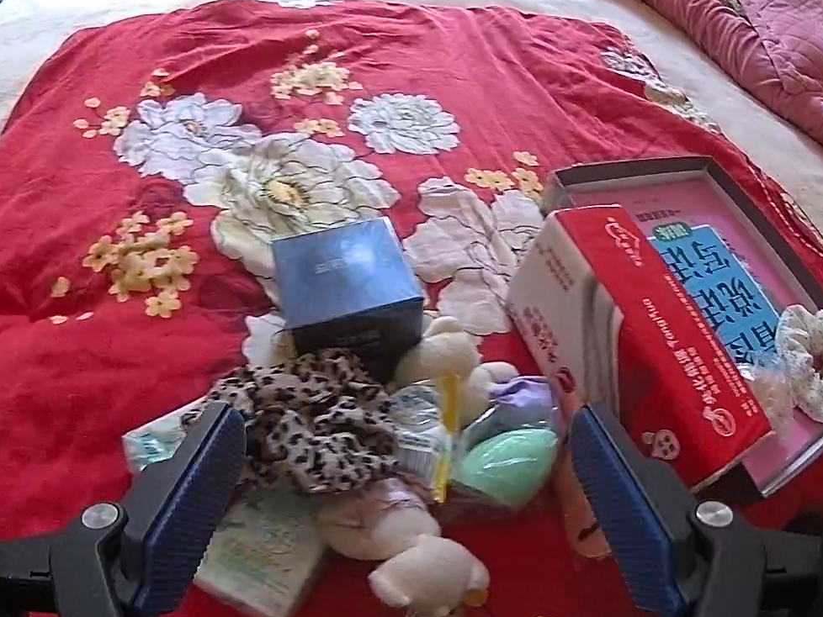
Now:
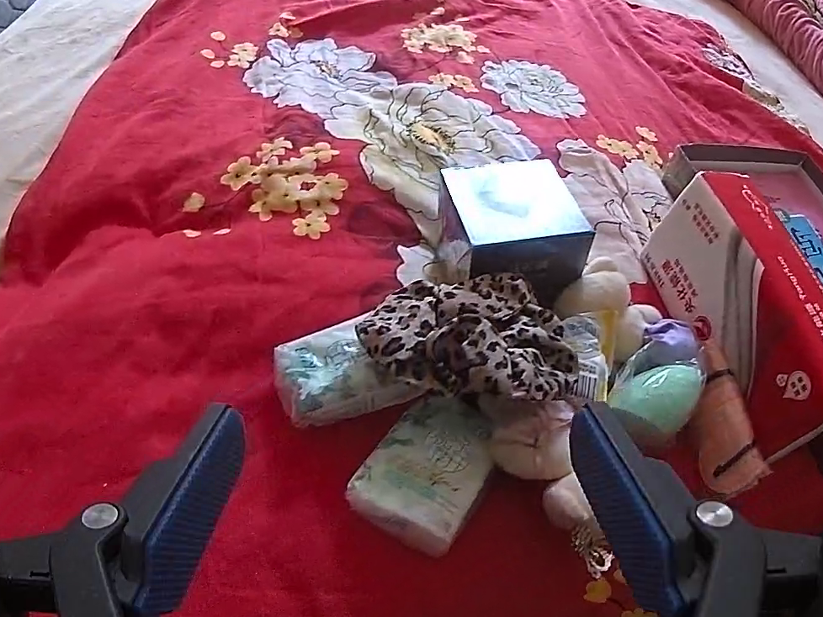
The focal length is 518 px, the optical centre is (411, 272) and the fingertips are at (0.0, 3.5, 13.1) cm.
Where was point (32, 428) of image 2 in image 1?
out of view
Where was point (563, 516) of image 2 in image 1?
[388, 598]
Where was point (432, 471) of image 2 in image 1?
[261, 554]
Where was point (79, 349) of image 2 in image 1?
out of view
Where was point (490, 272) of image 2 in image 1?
[313, 351]
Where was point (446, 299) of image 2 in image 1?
[263, 385]
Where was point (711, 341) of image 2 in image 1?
[574, 395]
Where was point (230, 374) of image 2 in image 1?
[92, 459]
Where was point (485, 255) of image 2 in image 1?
[303, 335]
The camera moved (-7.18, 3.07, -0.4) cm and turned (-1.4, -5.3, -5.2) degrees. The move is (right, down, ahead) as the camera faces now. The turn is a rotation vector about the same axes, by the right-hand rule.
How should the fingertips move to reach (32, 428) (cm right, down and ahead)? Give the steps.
In image 1: out of view, so can't triangulate
Estimated depth ≈ 21.4 cm
Right of the camera ≈ -20.4 cm
Down from the camera ≈ 8.4 cm
From the fingertips = (right, down, depth) − fingertips = (-20.4, 8.4, 21.4) − (0.0, 3.5, 13.1) = (-20.4, 4.9, 8.3) cm
Would the fingertips close on that exact spot? no
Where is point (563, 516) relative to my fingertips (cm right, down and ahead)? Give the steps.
In image 1: (388, 598)
Lens distortion: too large to triangulate
Estimated depth ≈ 19.8 cm
Right of the camera ≈ 6.5 cm
Down from the camera ≈ 10.5 cm
From the fingertips = (right, down, depth) − fingertips = (6.5, 10.5, 19.8) − (0.0, 3.5, 13.1) = (6.5, 7.0, 6.7) cm
Would the fingertips close on that exact spot? no
